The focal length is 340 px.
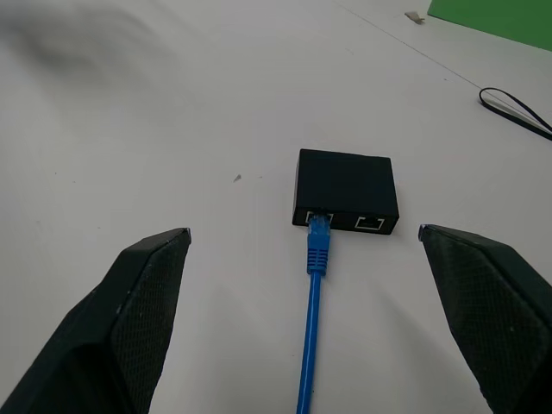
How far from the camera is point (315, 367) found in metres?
0.14

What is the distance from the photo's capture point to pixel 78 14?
333 millimetres

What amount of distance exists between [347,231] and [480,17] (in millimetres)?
330

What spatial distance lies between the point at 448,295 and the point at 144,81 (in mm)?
266

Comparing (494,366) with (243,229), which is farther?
(243,229)

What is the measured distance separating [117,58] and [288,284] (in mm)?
250

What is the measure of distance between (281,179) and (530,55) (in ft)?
1.04

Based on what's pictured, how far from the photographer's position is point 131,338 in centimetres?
6.2

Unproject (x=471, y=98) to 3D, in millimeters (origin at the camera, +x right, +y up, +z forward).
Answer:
(168, 91, 284)

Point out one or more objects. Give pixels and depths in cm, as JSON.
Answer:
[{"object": "small black box", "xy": [348, 190], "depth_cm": 18.7}]

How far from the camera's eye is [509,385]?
0.06 meters

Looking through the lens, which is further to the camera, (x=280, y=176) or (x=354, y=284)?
(x=280, y=176)

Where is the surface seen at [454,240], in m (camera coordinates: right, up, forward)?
(0.046, -0.008, 0.084)

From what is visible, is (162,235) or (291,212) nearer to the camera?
(162,235)

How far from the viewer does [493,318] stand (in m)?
0.07

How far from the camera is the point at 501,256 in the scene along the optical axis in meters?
0.07

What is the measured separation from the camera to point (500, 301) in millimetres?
67

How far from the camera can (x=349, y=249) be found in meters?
0.18
